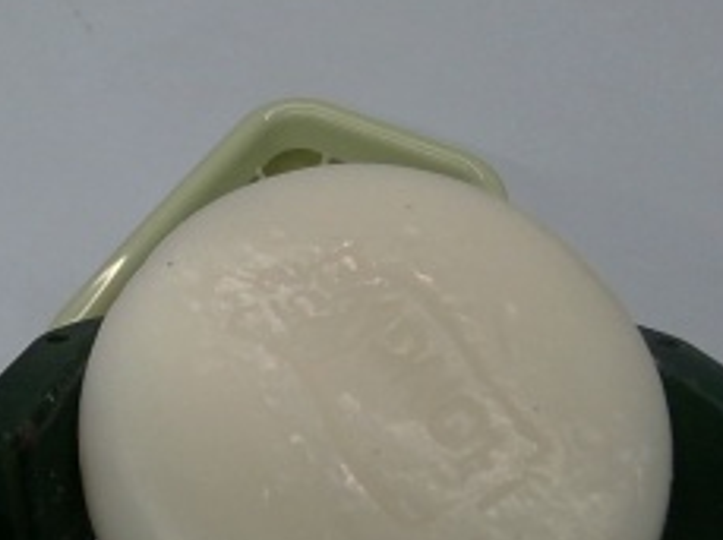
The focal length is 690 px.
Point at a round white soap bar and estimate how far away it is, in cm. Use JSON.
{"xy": [374, 424], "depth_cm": 6.9}
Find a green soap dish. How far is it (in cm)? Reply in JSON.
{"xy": [298, 134], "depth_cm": 21.3}
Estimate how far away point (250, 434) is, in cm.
6.9
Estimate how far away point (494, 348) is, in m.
0.072
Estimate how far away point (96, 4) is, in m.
0.306
